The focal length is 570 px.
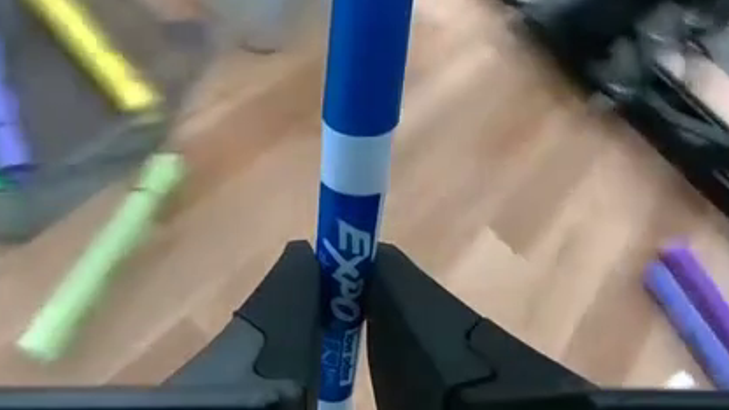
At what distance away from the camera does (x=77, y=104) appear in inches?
11.89

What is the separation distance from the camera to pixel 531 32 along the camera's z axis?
516 millimetres

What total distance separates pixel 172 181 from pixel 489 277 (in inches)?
8.28

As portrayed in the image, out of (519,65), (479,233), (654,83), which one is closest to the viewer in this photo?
(479,233)

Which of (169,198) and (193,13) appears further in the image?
(193,13)

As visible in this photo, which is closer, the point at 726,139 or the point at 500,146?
the point at 500,146

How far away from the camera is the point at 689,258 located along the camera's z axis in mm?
452

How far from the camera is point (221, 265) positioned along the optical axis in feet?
1.00

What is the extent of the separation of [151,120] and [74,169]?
2.08 inches

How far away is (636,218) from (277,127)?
29.6cm

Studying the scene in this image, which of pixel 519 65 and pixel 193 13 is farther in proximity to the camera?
pixel 519 65

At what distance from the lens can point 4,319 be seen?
0.25m

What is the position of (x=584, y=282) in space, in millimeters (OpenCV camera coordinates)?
(151, 53, 417)

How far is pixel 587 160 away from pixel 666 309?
12.3 cm

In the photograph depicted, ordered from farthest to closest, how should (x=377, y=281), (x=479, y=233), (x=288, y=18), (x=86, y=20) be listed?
1. (x=479, y=233)
2. (x=288, y=18)
3. (x=86, y=20)
4. (x=377, y=281)

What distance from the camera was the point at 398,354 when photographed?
0.08 metres

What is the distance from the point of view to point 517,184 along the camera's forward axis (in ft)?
1.41

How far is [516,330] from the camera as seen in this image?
1.225ft

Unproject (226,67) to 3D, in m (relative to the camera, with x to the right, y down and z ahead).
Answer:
(-0.090, -0.090, 0.359)

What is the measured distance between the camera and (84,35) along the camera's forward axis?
30.0cm

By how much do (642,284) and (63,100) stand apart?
412 mm

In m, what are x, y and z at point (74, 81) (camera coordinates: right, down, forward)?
(-0.167, -0.071, 0.306)
